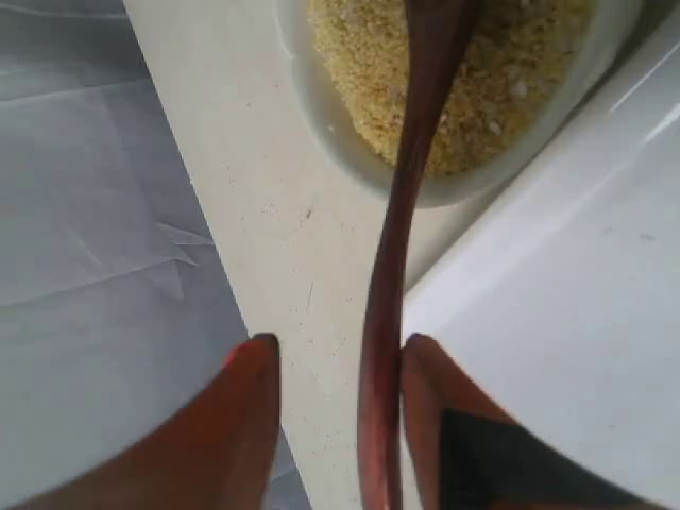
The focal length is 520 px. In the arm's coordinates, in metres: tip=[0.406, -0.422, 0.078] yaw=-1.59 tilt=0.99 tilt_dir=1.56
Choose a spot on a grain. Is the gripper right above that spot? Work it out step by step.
Grain: pixel (362, 52)
Going straight down, the gripper lands at: (578, 278)
Offset right in the picture ≈ -0.057 m
Offset up in the picture ≈ 0.066 m
Picture right, in the arm's axes = (cos(yaw), sin(yaw)) = (cos(-1.59), sin(-1.59)) = (-0.019, -1.000)
Picture up, in the arm's axes = (-sin(yaw), cos(yaw)) = (1.000, -0.019)
Move = offset right × picture right + offset up × picture up = -0.057 × (-0.019, -1.000) + 0.066 × (1.000, -0.019) = (0.067, 0.056) m
Target = tip + move = (0.406, -0.422) + (0.067, 0.056) = (0.473, -0.366) m
Distance to move = √(0.067² + 0.056²) = 0.087 m
Lined up (within 0.02 m)? 0.087 ≥ 0.02, so no
